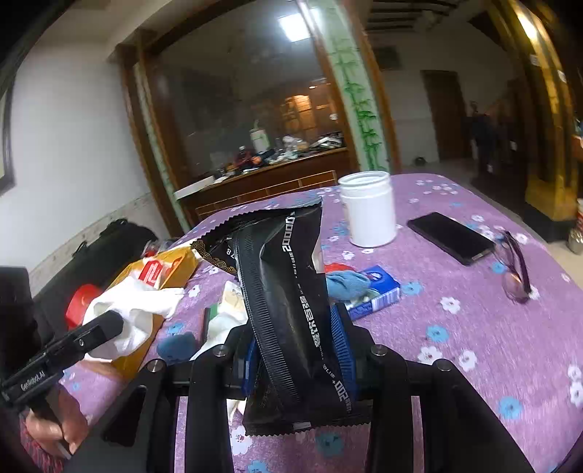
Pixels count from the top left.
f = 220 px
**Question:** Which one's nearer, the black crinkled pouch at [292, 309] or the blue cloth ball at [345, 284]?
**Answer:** The black crinkled pouch.

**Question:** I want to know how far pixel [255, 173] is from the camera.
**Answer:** 49.4 inches.

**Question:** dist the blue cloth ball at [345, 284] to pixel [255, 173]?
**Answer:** 47.0 inches.

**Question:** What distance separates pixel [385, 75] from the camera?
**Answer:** 124.6 inches.

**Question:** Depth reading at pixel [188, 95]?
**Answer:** 47.6 inches.

